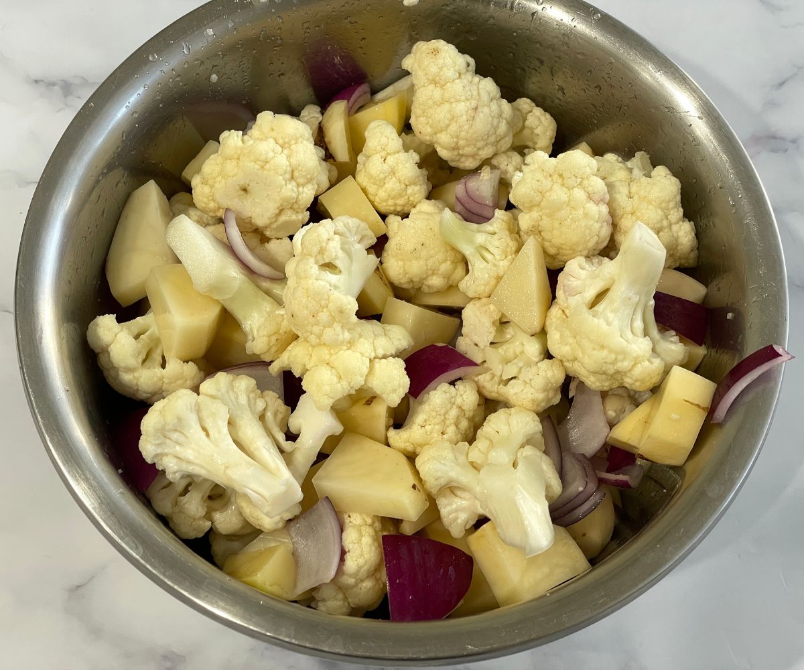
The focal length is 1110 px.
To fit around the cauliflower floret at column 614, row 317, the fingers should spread 0.048 m.
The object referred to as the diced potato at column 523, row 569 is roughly 0.040 m long.
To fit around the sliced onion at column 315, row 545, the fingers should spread 0.018 m.
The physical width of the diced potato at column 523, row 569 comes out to 0.029 m.
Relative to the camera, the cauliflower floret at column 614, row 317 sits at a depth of 0.401 m.
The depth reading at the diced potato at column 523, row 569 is 0.393 m.
